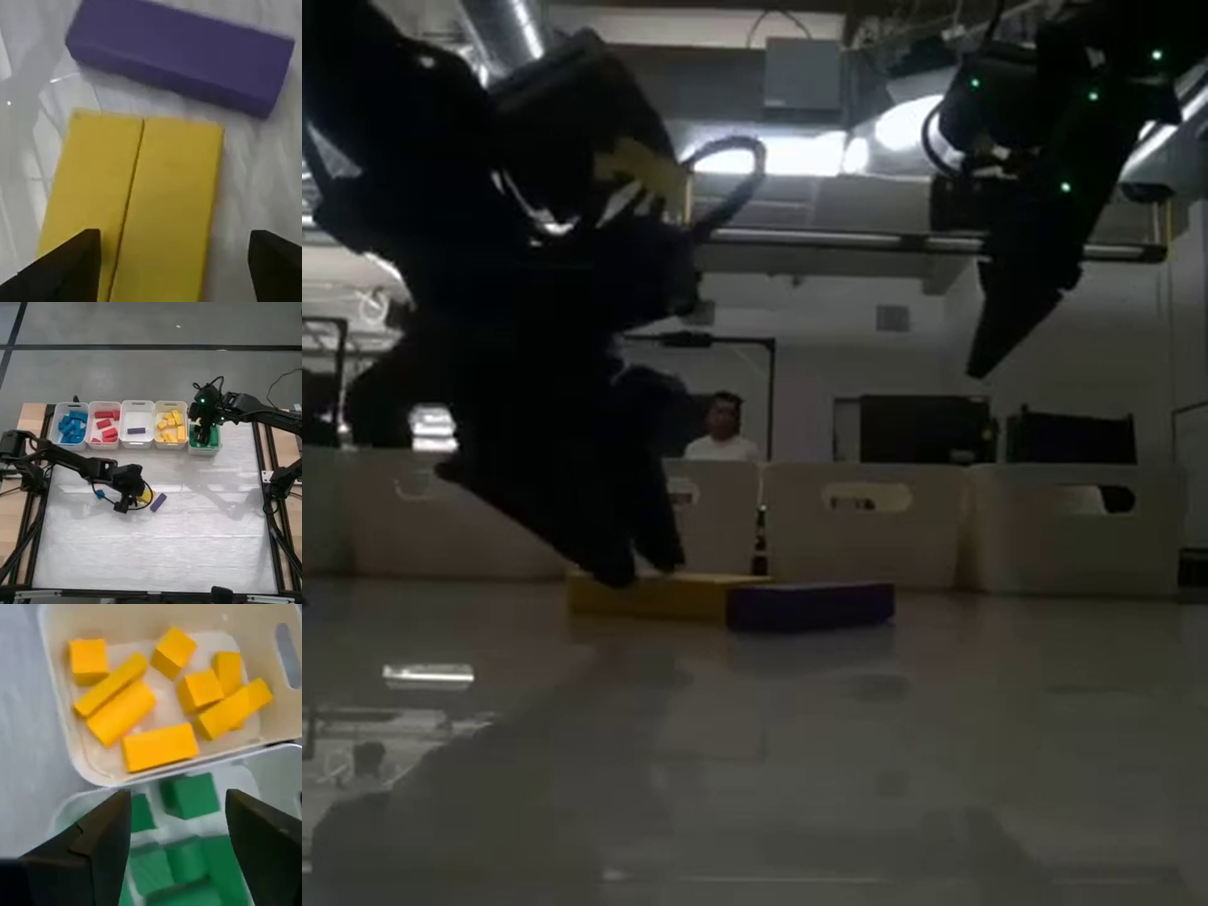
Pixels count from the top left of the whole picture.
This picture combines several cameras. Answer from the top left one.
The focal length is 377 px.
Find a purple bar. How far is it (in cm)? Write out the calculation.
Position in the image: (179, 50)
Endpoints: (73, 18), (284, 81)
Apparent size = √((284 − 73)² + (81 − 18)²) = 220 px
True size ≈ 7.7 cm
Distance from the camera = focal length × true size ÷ apparent size = 377 × 7.7 ÷ 220 = 13.2 cm
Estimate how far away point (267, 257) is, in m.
0.09
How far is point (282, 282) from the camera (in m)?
0.09
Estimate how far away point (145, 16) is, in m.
0.13
